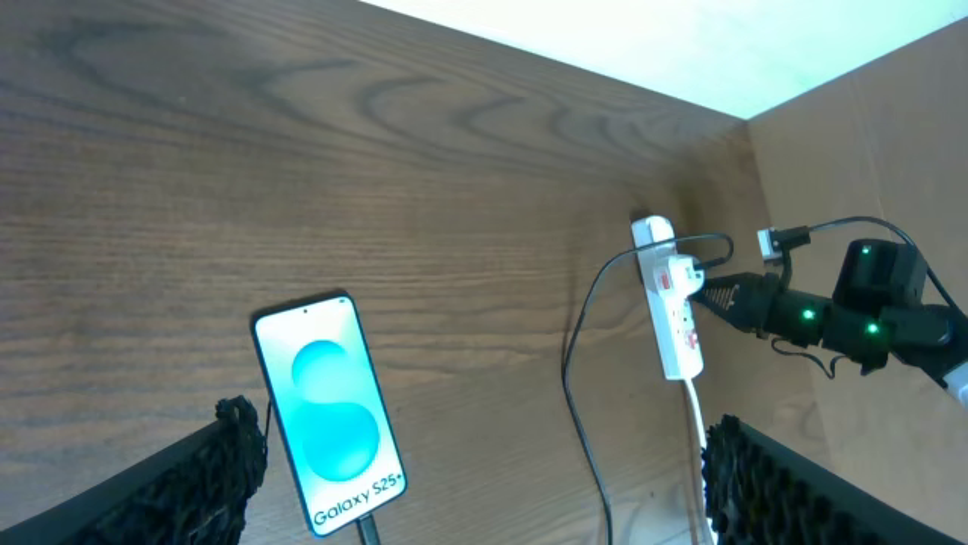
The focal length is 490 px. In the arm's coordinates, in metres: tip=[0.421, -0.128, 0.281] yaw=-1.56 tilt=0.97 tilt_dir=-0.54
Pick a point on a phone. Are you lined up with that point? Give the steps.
Phone: at (307, 332)
Going straight down, the gripper lands at: (213, 435)
Gap right in the picture ≈ 0.048 m
Gap up in the picture ≈ 0.070 m
Picture right, in the arm's axes = (cos(yaw), sin(yaw)) = (cos(-1.56), sin(-1.56)) = (0.011, -1.000)
Picture up, in the arm's axes = (-sin(yaw), cos(yaw)) = (1.000, 0.011)
Move = gap right × picture right + gap up × picture up = 0.048 × (0.011, -1.000) + 0.070 × (1.000, 0.011) = (0.071, -0.047) m
New position = tip + move = (0.421, -0.128) + (0.071, -0.047) = (0.492, -0.175) m
Length of the move = √(0.071² + (-0.047)²) = 0.085 m
Lined up (within 0.02 m)? 0.085 ≥ 0.02, so no
